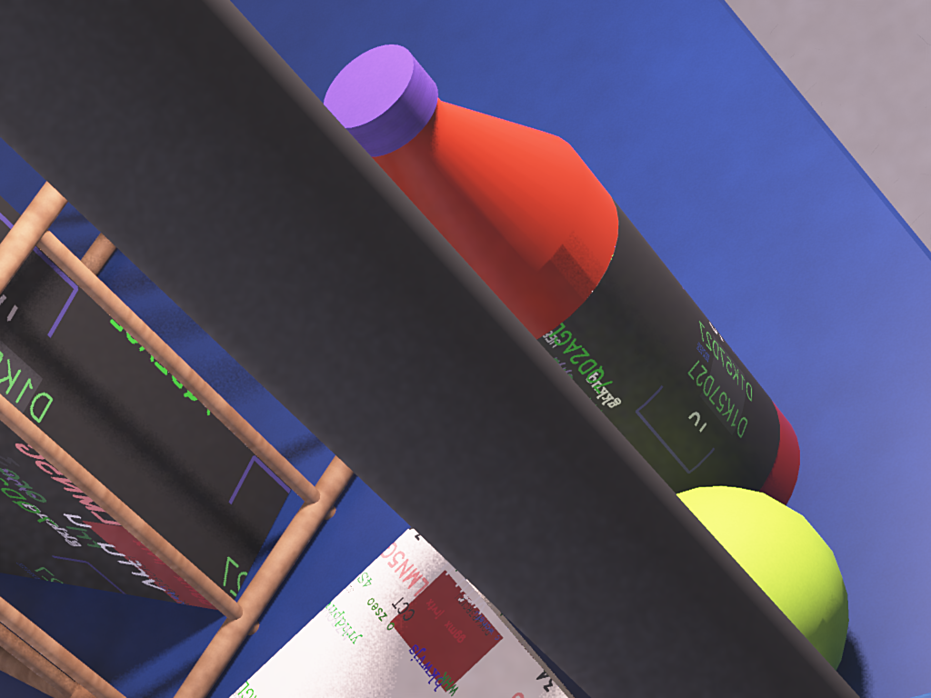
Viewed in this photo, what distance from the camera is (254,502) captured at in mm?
936

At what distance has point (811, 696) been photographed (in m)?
0.51

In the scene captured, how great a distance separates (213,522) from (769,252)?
223 mm

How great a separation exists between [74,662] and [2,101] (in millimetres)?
521

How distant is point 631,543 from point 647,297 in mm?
299

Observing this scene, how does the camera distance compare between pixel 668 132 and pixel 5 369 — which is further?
pixel 668 132

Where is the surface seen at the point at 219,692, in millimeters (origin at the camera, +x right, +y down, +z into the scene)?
(-88, 123, 907)

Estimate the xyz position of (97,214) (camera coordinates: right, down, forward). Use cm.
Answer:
(-5.6, -2.1, 38.8)

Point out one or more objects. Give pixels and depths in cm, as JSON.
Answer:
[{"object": "bottle", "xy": [573, 277], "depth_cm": 73.1}]

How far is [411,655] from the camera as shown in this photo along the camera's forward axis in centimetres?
82.4

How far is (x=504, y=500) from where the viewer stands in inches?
17.36

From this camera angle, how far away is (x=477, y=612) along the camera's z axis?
81.9 centimetres

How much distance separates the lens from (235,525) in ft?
3.05

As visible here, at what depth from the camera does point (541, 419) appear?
439 mm

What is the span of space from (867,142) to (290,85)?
6.404 feet

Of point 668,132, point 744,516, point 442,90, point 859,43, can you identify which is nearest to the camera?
point 744,516

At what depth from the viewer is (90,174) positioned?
377 mm

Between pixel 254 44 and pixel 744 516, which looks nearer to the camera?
pixel 254 44
